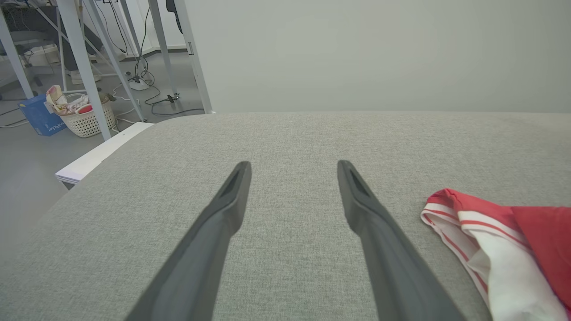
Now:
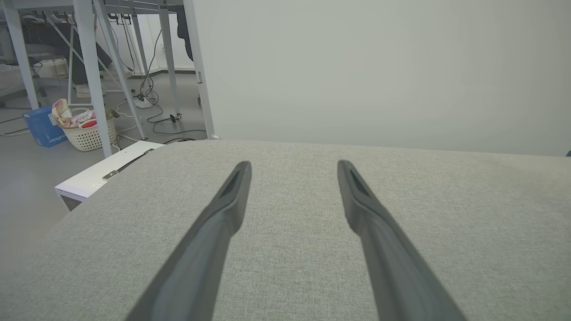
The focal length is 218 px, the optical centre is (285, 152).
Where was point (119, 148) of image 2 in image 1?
[118, 131]
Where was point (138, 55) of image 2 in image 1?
[129, 36]
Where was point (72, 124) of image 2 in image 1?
[69, 110]
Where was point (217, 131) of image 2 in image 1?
[214, 106]
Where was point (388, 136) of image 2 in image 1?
[397, 101]
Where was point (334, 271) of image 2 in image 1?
[346, 244]
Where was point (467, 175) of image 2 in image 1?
[488, 135]
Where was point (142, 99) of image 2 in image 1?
[137, 81]
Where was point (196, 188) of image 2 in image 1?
[191, 163]
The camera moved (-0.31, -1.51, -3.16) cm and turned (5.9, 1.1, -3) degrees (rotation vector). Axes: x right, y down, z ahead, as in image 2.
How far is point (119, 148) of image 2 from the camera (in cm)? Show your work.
In image 1: (118, 131)
Lens distortion: small
Corrected for the turn = (118, 131) rotated by (-5.9, -1.1, 3) degrees = (113, 144)
Parallax in x = 113 − 119 = -6 px, too small to triangulate
Depth by eye ≈ 121.9 cm
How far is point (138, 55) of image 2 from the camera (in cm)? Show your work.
In image 1: (129, 36)
Lens distortion: small
Corrected for the turn = (129, 36) rotated by (-5.9, -1.1, 3) degrees = (136, 54)
Parallax in x = 136 − 138 = -2 px, too small to triangulate
Depth by eye ≈ 240.6 cm
